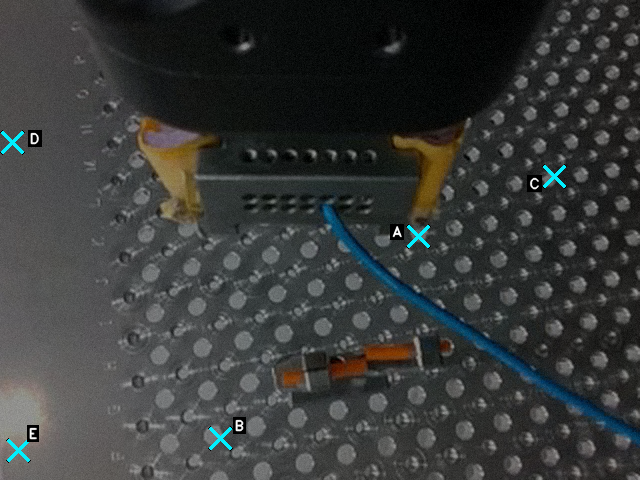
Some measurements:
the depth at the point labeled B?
12.1 inches.
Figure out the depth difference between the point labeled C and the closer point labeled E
2.1 inches.
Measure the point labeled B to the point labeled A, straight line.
5.8 inches.
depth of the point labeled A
13.1 inches.
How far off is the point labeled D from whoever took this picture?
13.1 inches.
